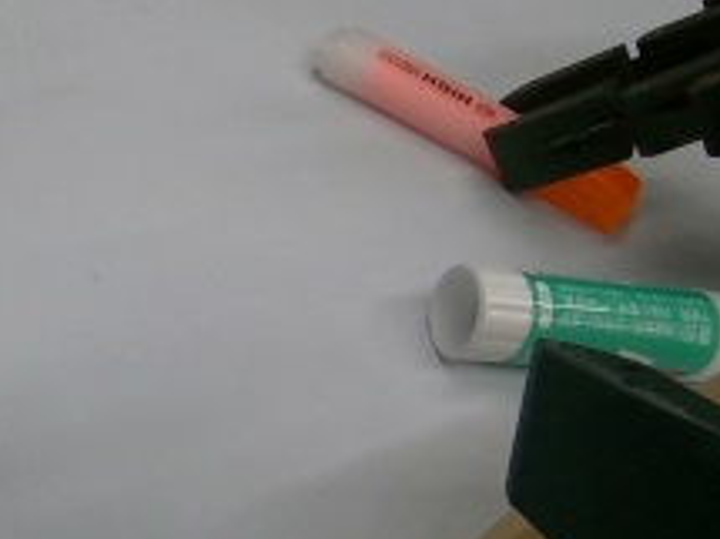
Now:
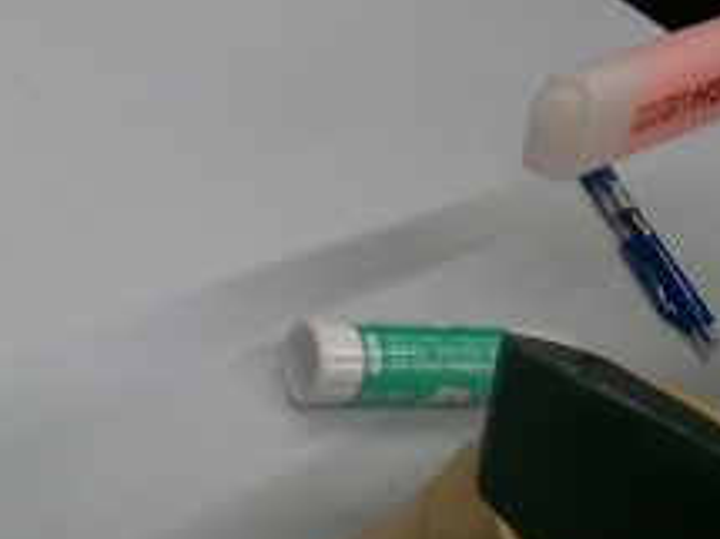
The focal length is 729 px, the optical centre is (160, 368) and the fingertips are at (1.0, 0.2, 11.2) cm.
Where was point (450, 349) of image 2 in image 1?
[634, 307]
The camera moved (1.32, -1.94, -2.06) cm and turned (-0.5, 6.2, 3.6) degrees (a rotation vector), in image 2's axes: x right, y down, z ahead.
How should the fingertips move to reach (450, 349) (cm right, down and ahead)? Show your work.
Match in image 1: (634, 307)
Lens distortion: small
Corrected for the turn = (634, 307) rotated by (0.5, -6.2, -3.6) degrees = (525, 279)
Shift in x = 525 - 450 = 75 px
Pixels from centre = 525 - 160 = 365 px
Depth = (focal length · move right - pixels from centre · move ahead) / shift = (729 · 1.32 - 365 · (-2.06)) / 75 = (962.28 - (-751.9)) / 75 = 1714.18 / 75 = 22.9 cm
Right of the camera = (x - centre x) · depth / focal length = (450 - 160) · 22.9 / 729 = 9.1 cm
Down from the camera = (y - centre y) · depth / focal length = (349 - 368) · 22.9 / 729 = -0.6 cm
Offset = (right, down, depth) - fingertips = (9.1, -0.6, 22.9) - (1.0, 0.2, 11.2) = (8.1, -0.8, 11.7) cm
Would the fingertips close on that exact spot? no
